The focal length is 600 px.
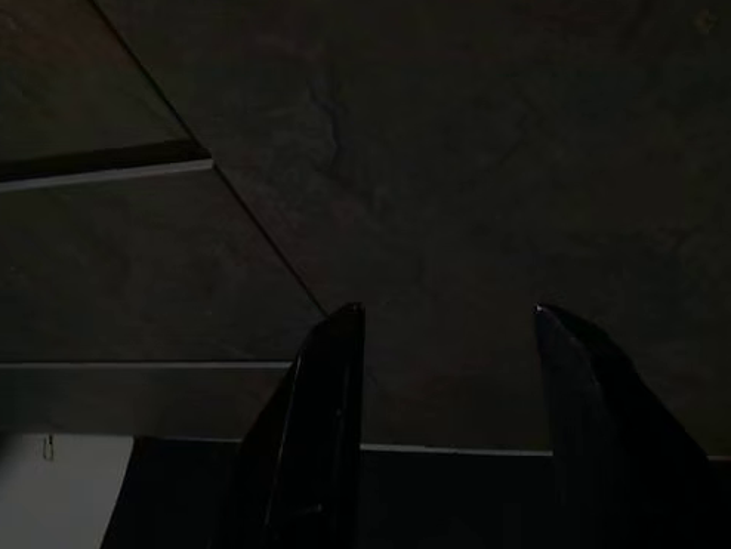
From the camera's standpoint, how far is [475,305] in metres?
0.385

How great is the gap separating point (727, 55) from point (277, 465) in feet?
0.705

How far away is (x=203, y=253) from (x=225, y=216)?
0.051 m

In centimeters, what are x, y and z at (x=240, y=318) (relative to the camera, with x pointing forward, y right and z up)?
(45.8, -9.4, -3.2)

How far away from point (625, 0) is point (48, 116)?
262 millimetres

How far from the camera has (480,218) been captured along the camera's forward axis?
12.08 inches

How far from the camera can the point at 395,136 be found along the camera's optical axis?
0.264m

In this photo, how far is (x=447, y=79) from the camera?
0.759 feet

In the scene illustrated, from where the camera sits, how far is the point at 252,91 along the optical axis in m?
0.254

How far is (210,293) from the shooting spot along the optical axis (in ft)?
1.410

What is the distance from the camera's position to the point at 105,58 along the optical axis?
0.254m

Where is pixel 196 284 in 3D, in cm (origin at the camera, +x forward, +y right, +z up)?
(42.2, -11.7, -0.6)

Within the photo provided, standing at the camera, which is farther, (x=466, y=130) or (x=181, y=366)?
(x=181, y=366)

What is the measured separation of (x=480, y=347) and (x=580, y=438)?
1.163 feet

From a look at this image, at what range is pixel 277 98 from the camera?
0.256 m

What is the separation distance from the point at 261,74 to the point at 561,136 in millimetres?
129

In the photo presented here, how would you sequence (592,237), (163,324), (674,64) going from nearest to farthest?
(674,64) → (592,237) → (163,324)

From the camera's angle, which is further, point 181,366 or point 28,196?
point 181,366

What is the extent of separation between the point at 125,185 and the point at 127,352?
0.272 meters

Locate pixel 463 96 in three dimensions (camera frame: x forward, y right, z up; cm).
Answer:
(23.7, 4.0, 7.2)

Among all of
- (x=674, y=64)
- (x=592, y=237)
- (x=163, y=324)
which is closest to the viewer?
(x=674, y=64)

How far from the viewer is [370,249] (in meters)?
0.349

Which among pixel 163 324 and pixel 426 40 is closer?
pixel 426 40
